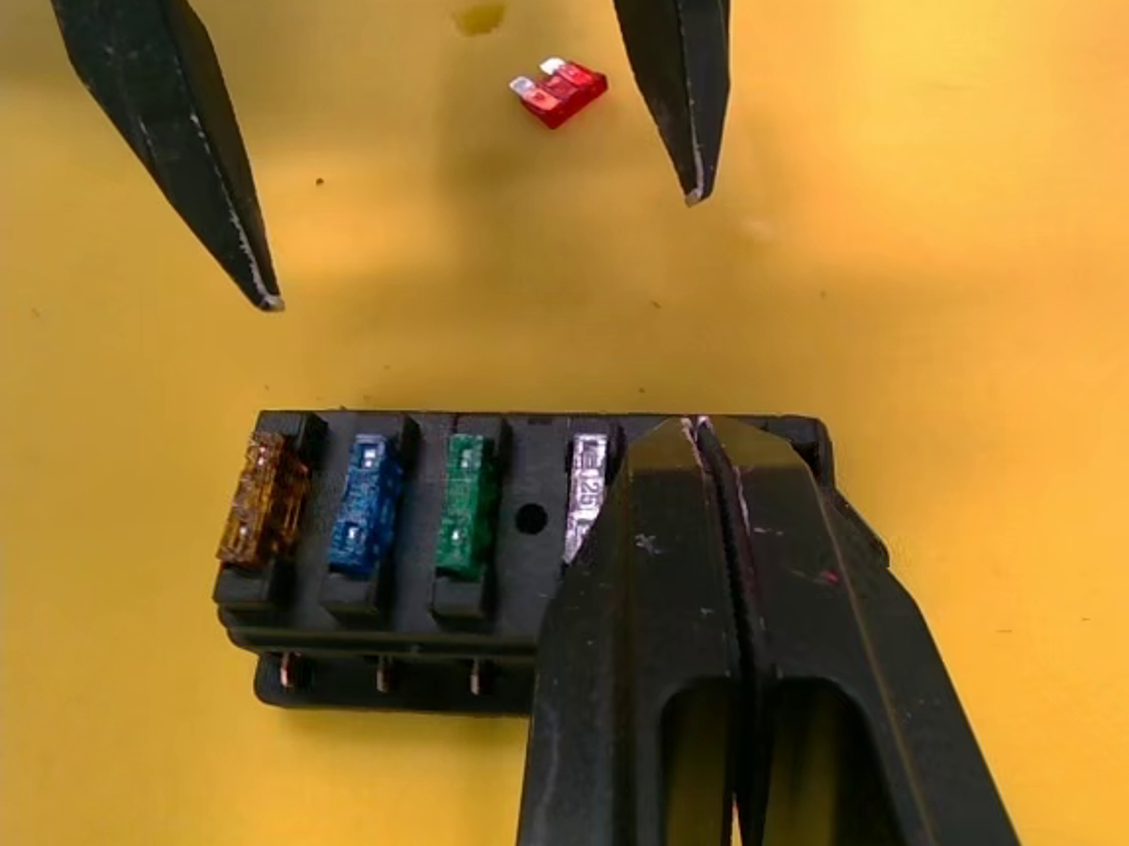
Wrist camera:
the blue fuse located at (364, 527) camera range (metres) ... 0.108
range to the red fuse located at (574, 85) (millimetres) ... 181
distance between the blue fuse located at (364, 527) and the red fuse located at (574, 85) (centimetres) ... 11.9
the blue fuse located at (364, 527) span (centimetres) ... 2.0
